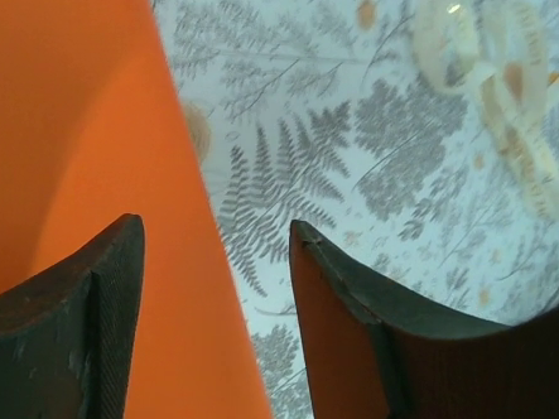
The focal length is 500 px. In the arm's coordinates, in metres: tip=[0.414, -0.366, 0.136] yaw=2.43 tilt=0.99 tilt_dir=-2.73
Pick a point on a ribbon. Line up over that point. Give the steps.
Ribbon: at (500, 76)
Going straight down, the gripper lands at: (107, 204)
Offset right in the picture ~ 0.389 m
Offset up in the picture ~ 0.097 m
Picture right, in the arm's axes = (cos(yaw), sin(yaw)) = (cos(2.43), sin(2.43)) = (-0.757, 0.653)
Picture up, in the arm's axes = (-sin(yaw), cos(yaw)) = (-0.653, -0.757)
Move = offset right * picture right + offset up * picture up = 0.389 * (-0.757, 0.653) + 0.097 * (-0.653, -0.757) = (-0.358, 0.181) m
Goal = tip + move = (0.414, -0.366) + (-0.358, 0.181) = (0.056, -0.185) m
Distance to move = sqrt((-0.358)**2 + 0.181**2) = 0.401 m
Lined up already (within 0.02 m)? 0.401 >= 0.02, so no
